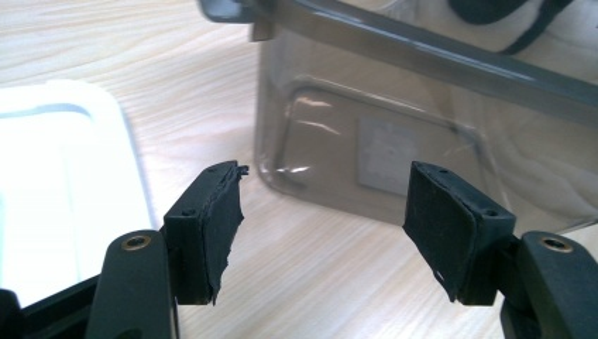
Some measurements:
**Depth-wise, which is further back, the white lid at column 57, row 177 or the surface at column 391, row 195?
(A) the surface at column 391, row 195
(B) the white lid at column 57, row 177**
A

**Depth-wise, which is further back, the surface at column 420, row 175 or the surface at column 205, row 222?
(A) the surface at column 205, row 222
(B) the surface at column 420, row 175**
B

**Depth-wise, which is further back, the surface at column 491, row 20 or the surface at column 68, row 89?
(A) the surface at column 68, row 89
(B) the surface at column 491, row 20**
B

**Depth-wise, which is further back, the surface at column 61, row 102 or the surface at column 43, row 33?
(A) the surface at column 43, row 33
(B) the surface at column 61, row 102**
A

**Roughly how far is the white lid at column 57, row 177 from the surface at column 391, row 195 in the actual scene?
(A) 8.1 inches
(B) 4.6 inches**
A

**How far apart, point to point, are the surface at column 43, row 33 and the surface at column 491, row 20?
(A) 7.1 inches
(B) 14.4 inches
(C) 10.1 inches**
B

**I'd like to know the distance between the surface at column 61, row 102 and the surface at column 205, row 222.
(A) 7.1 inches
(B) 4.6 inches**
A

